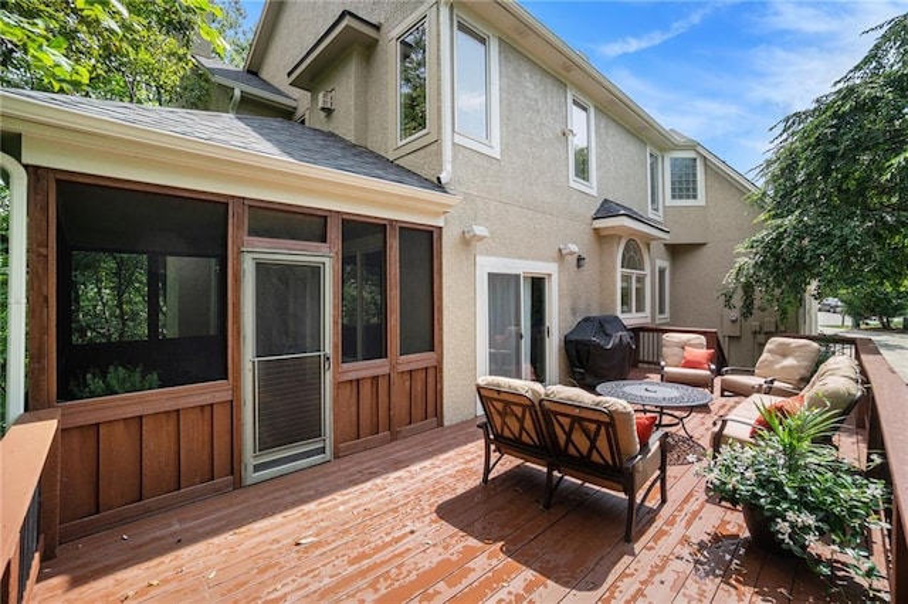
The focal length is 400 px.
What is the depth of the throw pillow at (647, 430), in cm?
332.6
